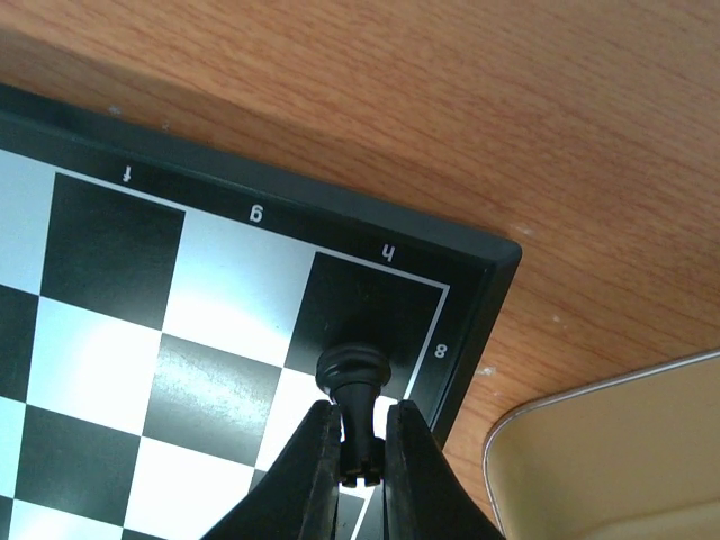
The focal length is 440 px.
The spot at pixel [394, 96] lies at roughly 4.3 in from the camera.
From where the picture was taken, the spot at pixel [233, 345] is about 4.3 in away.
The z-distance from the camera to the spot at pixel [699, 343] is 4.8 in.
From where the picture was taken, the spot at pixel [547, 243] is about 4.6 in away.
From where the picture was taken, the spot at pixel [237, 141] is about 4.5 in away.
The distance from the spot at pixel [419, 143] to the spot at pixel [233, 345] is 2.7 in.
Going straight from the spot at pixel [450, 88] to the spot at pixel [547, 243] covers 1.9 in.
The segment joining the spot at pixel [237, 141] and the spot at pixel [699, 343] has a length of 5.5 in.
